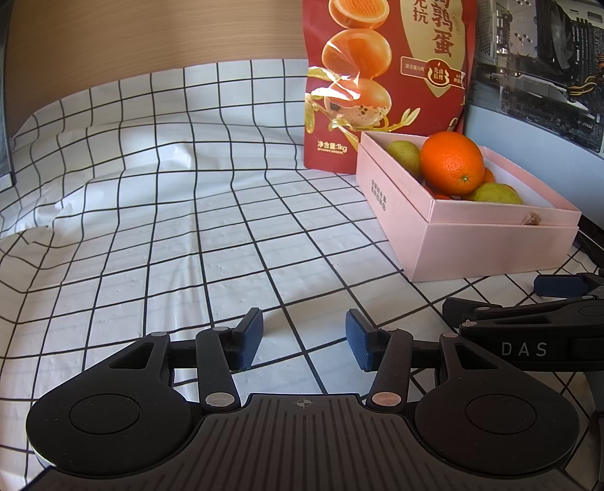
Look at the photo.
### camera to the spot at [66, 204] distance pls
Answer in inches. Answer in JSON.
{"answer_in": 9.9}

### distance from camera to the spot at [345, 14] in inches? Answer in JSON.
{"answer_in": 10.2}

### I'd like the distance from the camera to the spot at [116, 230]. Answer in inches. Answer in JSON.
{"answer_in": 10.4}

